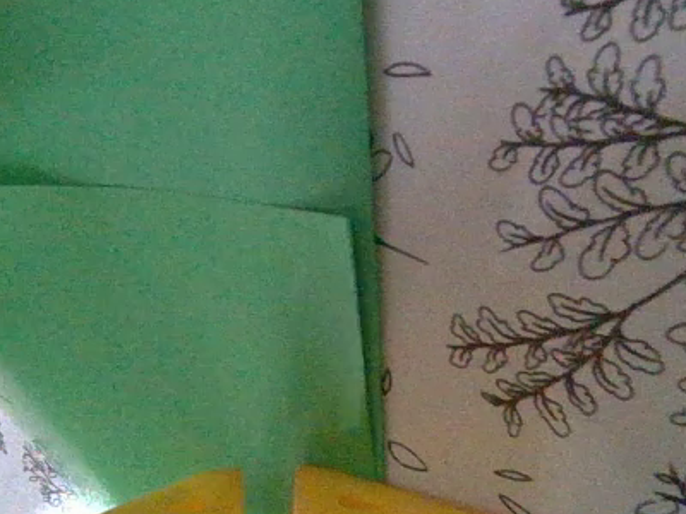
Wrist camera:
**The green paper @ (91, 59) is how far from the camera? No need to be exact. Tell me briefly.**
Maybe 89 mm.

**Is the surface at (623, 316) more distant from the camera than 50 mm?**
yes

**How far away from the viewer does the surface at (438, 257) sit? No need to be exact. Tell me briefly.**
Approximately 72 mm.

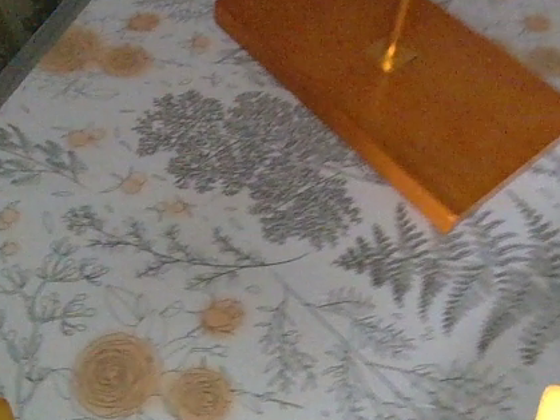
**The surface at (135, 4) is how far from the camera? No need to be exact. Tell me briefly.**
Maybe 373 mm.

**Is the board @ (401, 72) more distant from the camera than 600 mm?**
no

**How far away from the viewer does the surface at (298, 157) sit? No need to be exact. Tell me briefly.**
Approximately 306 mm.

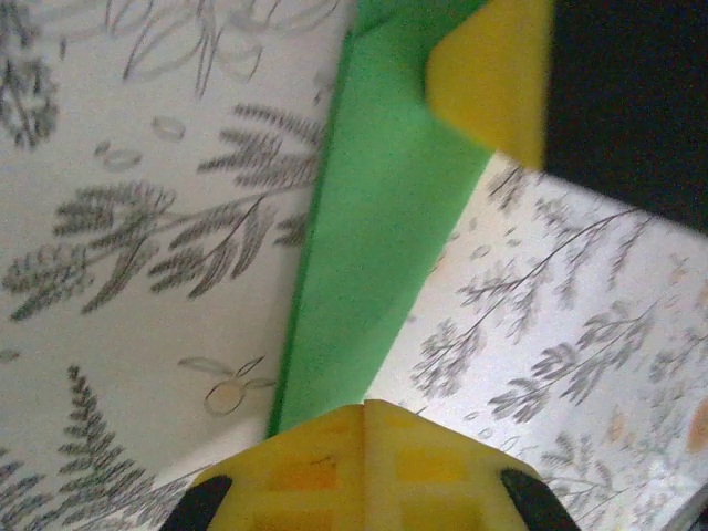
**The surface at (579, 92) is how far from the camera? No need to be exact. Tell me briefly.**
Maybe 73 mm.

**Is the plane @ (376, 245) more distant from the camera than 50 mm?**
yes

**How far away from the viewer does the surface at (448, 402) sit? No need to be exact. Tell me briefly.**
Approximately 136 mm.

